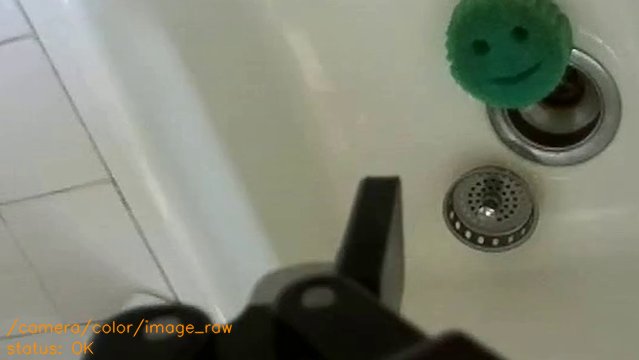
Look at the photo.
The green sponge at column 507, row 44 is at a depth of 656 millimetres.
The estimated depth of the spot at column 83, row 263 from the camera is 689 millimetres.
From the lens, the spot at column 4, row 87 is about 633 millimetres away.
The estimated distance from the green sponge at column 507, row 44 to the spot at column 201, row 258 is 274 millimetres.
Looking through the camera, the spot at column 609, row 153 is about 696 millimetres away.
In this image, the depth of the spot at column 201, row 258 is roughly 650 millimetres.
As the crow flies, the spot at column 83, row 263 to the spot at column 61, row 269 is 22 millimetres.
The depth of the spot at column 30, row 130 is 644 millimetres.
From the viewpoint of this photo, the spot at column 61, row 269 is 700 millimetres away.
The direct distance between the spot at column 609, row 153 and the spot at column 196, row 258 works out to 333 millimetres.
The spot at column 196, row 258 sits 649 millimetres from the camera.
